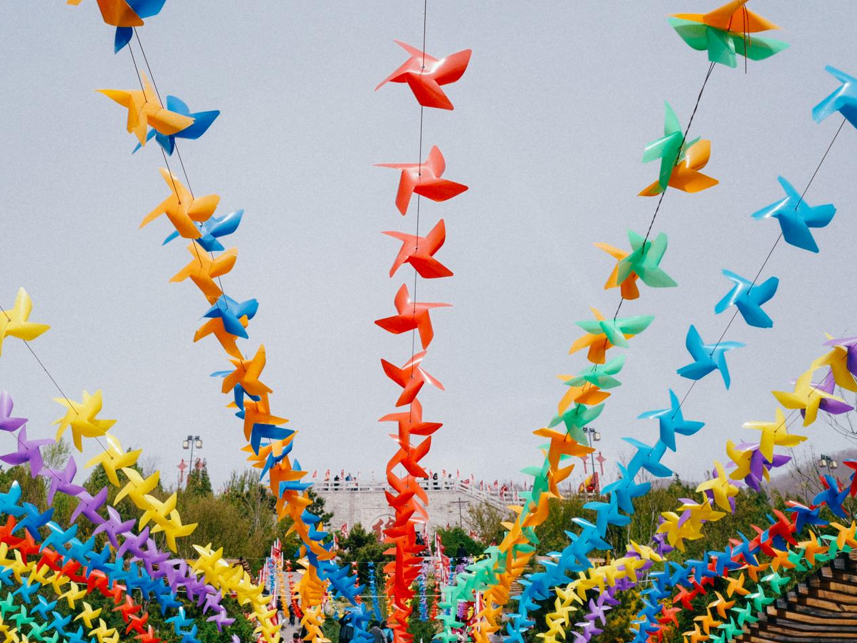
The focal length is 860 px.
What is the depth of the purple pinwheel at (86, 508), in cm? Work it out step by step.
Edge pixels: (69, 520), (106, 521)
True size: about 25.6 cm
Size in pixels = sqrt((106 - 69)^2 + (521 - 520)^2) = 37 px
Depth = focal length * true size / size in pixels = 860 * 25.6 / 37 = 595.0 cm
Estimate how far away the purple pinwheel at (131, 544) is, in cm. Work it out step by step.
Edge pixels: (117, 555), (148, 528)
True size: about 31.5 cm
Size in pixels = sqrt((148 - 117)^2 + (555 - 528)^2) = 41 px
Depth = focal length * true size / size in pixels = 860 * 31.5 / 41 = 660.7 cm
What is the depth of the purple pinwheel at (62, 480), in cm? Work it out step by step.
Edge pixels: (47, 503), (85, 489)
True size: about 25.6 cm
Size in pixels = sqrt((85 - 47)^2 + (503 - 489)^2) = 40 px
Depth = focal length * true size / size in pixels = 860 * 25.6 / 40 = 550.4 cm
